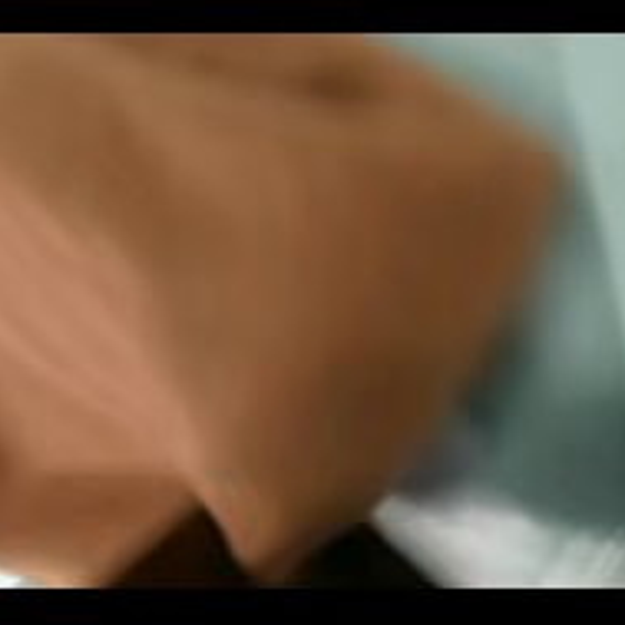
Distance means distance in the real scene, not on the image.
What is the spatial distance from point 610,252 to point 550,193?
1.1 cm

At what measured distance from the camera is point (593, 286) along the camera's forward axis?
11.0cm

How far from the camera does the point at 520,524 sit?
140mm

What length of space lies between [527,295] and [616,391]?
0.75 inches

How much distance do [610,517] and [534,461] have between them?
1.4 centimetres

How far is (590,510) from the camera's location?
129 millimetres

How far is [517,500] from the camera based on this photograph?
0.138m

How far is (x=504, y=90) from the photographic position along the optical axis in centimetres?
10.5

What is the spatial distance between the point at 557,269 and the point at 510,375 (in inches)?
0.86

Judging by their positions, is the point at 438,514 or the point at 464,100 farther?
the point at 438,514

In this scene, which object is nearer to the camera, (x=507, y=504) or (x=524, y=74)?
(x=524, y=74)

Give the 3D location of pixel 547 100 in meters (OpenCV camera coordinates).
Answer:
(0.030, -0.027, 0.101)

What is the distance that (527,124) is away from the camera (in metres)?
0.104

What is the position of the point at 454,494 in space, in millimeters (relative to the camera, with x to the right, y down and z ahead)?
(27, 35, 146)

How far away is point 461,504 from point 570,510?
2.2cm

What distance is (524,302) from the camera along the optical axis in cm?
11.8

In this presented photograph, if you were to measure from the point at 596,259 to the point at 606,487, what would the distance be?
0.040 m

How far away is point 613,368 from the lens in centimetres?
11.4

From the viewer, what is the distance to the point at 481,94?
0.350ft

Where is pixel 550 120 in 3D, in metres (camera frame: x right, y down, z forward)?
(0.031, -0.025, 0.103)
